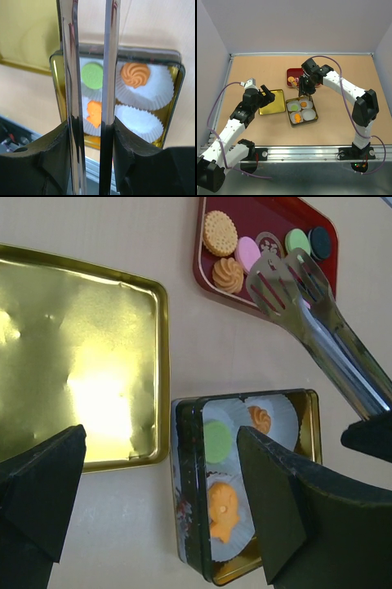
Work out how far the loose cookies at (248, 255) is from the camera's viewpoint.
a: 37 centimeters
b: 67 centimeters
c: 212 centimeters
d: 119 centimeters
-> a
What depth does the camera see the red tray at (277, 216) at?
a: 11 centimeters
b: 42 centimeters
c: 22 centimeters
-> b
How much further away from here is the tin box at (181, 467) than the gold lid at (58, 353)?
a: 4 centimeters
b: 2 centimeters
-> a
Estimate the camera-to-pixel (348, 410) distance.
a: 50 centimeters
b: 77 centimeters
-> a
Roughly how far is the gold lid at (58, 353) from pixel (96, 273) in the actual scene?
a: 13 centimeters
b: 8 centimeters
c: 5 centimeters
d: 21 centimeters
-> b
